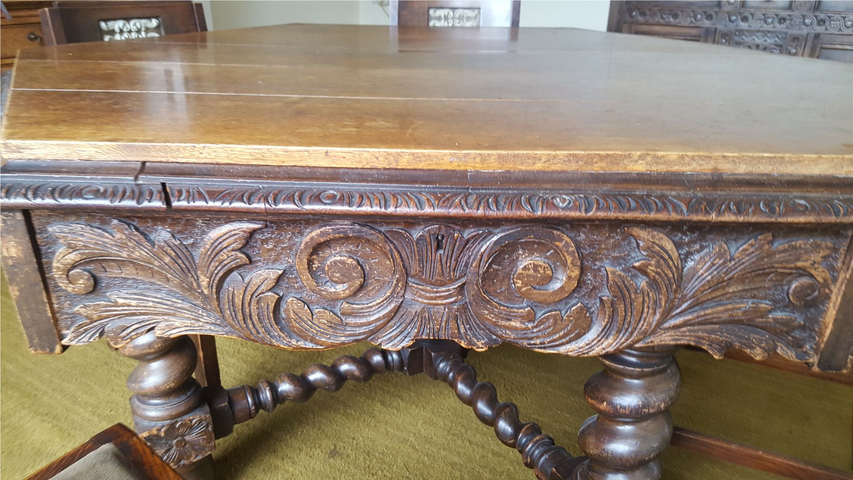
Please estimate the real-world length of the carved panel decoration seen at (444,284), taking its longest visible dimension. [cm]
73.0 cm.
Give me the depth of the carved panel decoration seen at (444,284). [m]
0.731 m.
